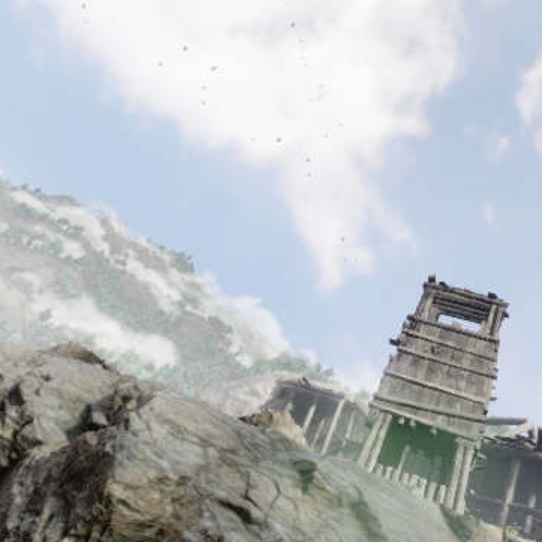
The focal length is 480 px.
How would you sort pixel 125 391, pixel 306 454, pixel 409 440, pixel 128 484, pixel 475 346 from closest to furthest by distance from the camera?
pixel 128 484 < pixel 306 454 < pixel 125 391 < pixel 475 346 < pixel 409 440

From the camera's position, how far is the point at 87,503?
22.3ft

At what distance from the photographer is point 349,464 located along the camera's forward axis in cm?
887

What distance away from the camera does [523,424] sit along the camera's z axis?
2469 centimetres

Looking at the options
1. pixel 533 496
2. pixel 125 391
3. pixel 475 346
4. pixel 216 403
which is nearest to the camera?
pixel 125 391

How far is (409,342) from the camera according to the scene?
665 inches

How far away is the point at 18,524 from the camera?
7393mm

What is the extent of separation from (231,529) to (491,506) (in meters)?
18.3

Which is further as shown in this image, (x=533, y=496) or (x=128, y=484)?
(x=533, y=496)

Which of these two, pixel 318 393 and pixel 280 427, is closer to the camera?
pixel 280 427

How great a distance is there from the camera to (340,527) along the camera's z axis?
7.05m

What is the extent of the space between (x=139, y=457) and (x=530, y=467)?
1981 centimetres

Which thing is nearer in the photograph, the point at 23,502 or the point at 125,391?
the point at 23,502

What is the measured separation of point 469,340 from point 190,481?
12.4m

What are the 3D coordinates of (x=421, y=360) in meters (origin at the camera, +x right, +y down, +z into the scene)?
(5.51, 3.33, 16.40)

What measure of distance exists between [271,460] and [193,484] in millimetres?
1668

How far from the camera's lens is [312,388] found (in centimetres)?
3769

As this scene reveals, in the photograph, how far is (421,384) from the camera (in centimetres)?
1568

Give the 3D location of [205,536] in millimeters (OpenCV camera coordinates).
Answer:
(-859, 3782, 6658)

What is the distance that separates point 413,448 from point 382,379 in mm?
3354

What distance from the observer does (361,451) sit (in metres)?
15.0

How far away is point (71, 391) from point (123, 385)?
1522mm

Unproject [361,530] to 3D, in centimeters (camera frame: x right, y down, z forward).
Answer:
(147, 417, 714)
